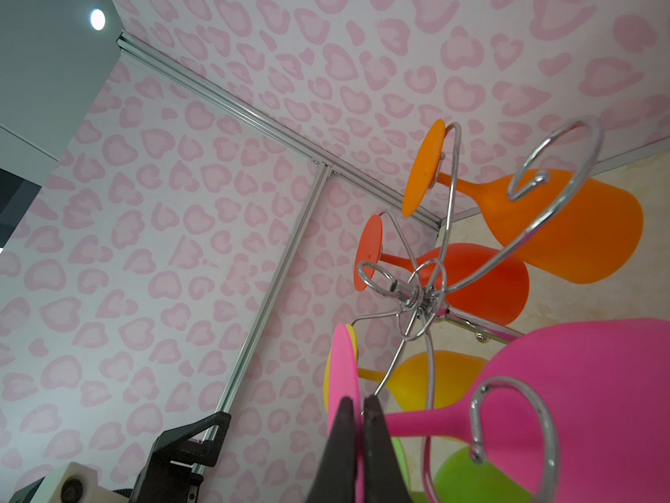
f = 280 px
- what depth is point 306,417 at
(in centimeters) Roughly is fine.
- About 77 centimeters
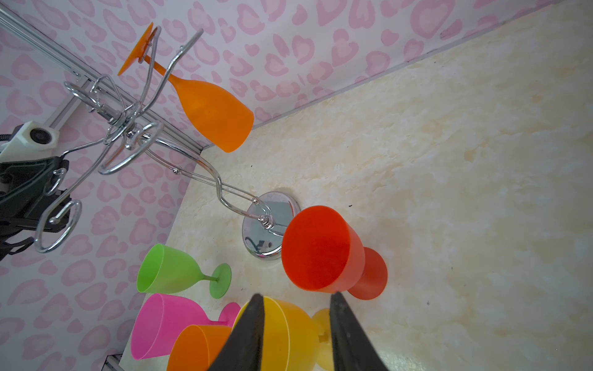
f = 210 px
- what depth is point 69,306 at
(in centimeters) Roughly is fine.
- About 59 centimeters
